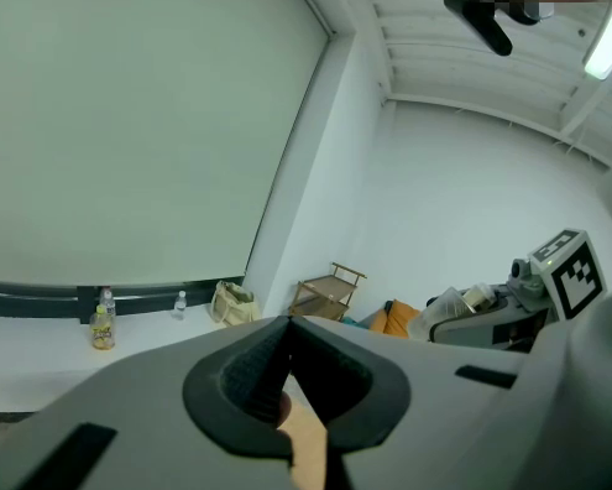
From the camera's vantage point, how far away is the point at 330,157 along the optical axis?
120.2cm

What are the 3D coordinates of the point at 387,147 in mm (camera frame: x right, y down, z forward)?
(935, -1068, 1864)

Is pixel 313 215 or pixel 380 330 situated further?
pixel 380 330

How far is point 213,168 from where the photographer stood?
0.769 meters

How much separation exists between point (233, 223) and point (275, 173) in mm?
423

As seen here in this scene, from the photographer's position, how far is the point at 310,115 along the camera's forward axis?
1074 mm

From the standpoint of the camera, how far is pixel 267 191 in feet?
3.735

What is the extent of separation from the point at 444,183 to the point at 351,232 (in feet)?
3.578

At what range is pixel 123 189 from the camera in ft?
1.574

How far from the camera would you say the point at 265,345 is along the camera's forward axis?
0.080m

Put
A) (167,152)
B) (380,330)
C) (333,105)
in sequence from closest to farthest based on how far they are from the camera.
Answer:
(167,152) < (333,105) < (380,330)

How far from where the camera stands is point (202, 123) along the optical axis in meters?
0.631

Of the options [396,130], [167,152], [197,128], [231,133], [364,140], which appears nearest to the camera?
[167,152]

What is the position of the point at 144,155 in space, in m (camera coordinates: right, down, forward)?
(-0.595, -0.323, 0.497)

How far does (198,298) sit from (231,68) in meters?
1.327

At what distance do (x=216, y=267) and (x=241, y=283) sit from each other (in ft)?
1.005

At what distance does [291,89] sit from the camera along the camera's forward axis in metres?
0.950

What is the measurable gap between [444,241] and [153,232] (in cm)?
220.3

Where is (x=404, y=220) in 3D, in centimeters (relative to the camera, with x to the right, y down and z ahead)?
(100.7, -23.0, 179.2)

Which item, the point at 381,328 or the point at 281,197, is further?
the point at 381,328

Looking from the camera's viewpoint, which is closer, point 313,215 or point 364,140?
point 313,215

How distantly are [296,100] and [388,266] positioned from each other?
1.688 meters

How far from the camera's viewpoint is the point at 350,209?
1851 mm
